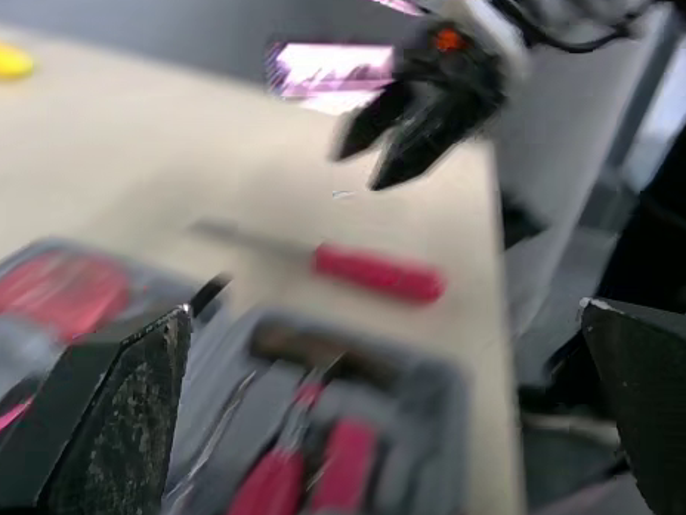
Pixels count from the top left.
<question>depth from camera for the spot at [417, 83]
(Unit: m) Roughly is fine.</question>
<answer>0.34</answer>
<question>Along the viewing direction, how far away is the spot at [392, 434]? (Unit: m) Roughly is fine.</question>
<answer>0.24</answer>
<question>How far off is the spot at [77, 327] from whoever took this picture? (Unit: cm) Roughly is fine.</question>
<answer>25</answer>
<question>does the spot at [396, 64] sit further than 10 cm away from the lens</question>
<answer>Yes.</answer>
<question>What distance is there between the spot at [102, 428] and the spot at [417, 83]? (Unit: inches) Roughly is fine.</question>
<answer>12</answer>
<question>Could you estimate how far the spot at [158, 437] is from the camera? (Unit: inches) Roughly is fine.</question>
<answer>3</answer>
